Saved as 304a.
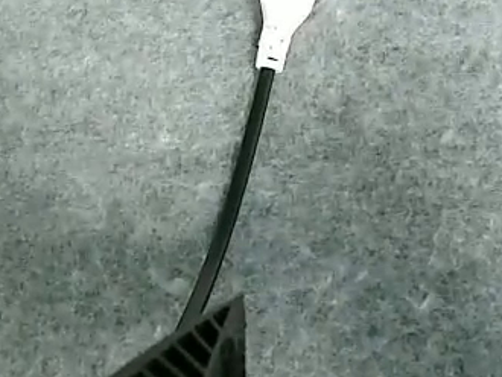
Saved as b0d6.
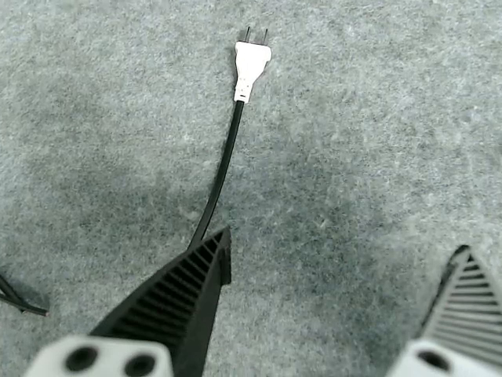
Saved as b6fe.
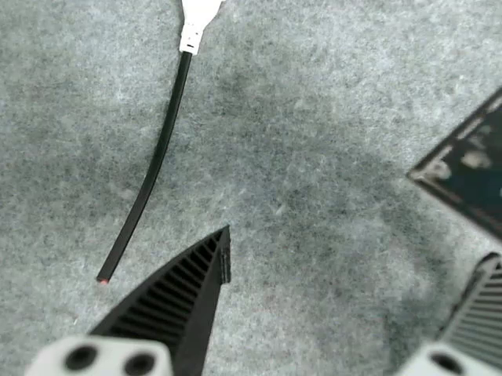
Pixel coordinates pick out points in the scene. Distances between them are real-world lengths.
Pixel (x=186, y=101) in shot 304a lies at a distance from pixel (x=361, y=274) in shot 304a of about 0.088 metres.
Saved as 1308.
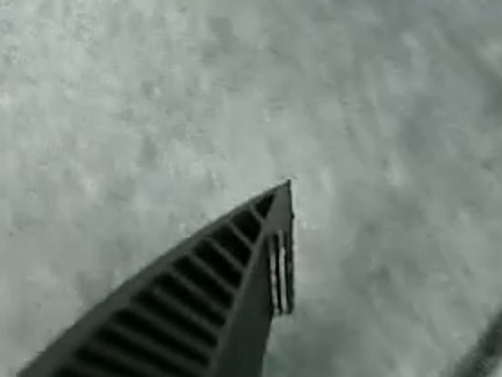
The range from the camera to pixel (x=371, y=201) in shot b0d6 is 0.212 metres.
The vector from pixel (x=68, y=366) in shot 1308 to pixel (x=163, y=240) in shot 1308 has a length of 0.152 metres.
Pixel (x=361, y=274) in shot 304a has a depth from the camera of 0.218 metres.
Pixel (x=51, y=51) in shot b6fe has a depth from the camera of 0.194 metres.
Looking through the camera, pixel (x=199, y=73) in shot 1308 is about 0.246 metres away.
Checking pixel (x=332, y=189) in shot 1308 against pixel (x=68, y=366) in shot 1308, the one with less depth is pixel (x=68, y=366) in shot 1308.
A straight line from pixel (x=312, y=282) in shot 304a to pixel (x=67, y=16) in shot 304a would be 0.137 metres long.
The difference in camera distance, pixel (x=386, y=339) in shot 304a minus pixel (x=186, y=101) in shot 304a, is -0.037 metres.
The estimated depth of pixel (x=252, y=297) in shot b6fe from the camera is 0.184 metres.
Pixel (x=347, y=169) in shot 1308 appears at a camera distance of 0.217 metres.
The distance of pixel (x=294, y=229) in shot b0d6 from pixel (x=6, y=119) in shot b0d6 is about 0.220 metres.
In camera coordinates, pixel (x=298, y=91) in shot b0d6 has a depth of 0.236 metres.
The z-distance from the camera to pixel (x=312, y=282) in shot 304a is 0.219 metres.
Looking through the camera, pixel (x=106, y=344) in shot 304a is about 0.225 metres away.
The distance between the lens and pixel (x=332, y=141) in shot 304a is 0.234 metres.
